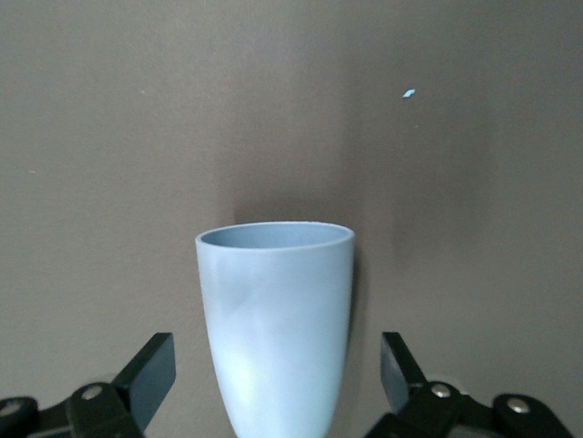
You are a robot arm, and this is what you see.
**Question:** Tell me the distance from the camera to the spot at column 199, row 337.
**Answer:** 217 mm

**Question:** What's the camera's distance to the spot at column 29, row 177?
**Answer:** 216 mm

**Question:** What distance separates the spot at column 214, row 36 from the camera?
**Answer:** 216 mm

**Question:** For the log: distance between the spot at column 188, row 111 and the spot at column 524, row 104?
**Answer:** 209 mm

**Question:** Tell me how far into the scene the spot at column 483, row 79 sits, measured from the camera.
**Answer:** 218 mm

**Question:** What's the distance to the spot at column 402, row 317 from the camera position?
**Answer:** 219 mm

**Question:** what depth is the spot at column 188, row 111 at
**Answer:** 217 mm

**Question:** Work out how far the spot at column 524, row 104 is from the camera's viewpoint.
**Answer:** 218 mm

